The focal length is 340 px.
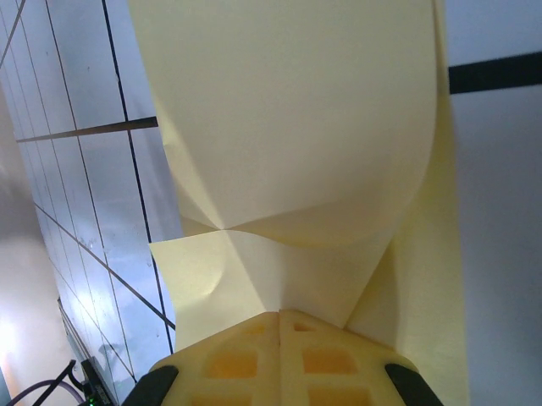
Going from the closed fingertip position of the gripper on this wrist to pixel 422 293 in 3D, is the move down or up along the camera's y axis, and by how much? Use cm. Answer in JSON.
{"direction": "up", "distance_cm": 1.9}

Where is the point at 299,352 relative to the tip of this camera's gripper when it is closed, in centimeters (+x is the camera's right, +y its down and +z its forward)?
(0.4, -0.4, -2.4)

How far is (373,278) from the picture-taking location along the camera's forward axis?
0.225ft

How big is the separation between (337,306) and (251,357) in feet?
0.075

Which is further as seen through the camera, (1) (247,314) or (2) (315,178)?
(1) (247,314)

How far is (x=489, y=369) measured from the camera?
5.5 centimetres

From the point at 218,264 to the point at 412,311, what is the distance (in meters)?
0.065

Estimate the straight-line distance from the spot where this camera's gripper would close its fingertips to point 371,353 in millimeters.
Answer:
32

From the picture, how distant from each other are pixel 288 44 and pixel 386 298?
0.056 metres

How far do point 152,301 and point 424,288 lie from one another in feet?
0.532

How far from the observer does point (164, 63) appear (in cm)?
11.0

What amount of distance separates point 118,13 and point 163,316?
14.3cm

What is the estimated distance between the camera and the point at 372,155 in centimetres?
6.2

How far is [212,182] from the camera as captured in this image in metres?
0.104

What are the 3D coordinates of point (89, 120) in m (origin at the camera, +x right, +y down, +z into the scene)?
(-0.107, -0.051, 0.196)

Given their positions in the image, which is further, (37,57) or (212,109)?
(37,57)

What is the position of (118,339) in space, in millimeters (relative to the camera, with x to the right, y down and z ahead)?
(-133, 116, 289)

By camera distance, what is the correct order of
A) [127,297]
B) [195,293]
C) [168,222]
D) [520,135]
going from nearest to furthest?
[520,135] < [195,293] < [168,222] < [127,297]

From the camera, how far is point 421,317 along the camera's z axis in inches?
2.45

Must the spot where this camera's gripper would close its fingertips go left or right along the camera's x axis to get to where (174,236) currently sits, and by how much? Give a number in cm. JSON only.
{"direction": "left", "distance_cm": 4.3}

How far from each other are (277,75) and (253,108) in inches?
0.45

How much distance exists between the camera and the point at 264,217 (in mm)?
90

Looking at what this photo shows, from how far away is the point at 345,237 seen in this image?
0.071m

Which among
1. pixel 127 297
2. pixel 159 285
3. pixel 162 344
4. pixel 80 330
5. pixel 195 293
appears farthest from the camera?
pixel 80 330

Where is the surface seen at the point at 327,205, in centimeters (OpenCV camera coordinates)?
(1.2, 0.0, 7.3)

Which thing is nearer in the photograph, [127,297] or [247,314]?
[247,314]

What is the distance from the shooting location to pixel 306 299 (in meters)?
0.085
